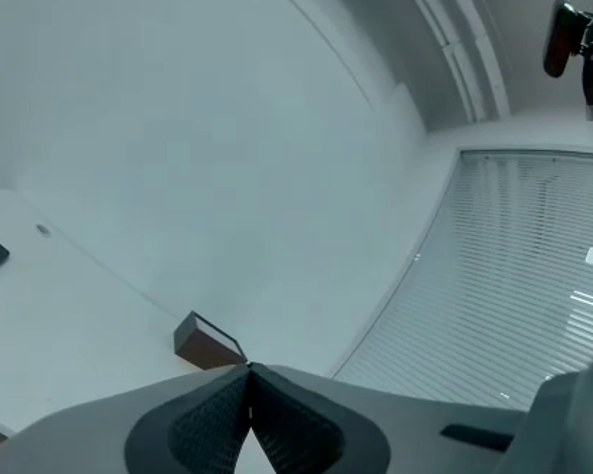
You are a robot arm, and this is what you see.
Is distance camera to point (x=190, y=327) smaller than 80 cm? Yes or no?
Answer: yes
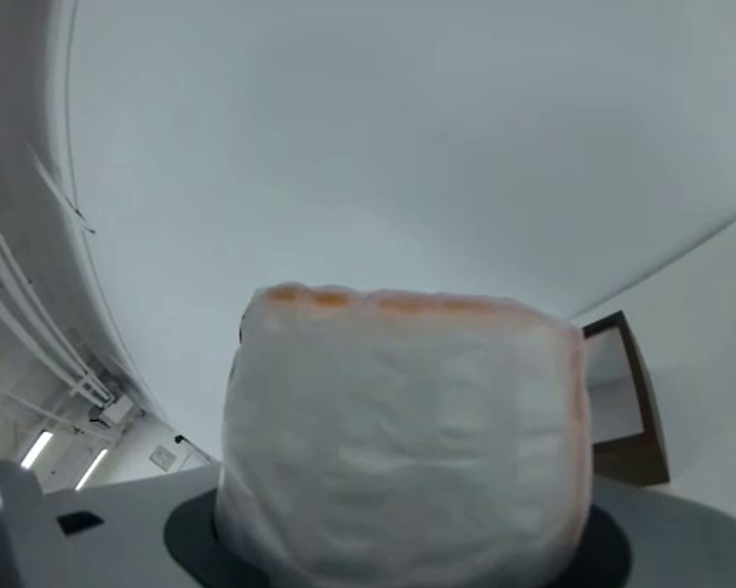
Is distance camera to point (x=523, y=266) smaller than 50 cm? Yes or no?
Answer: yes
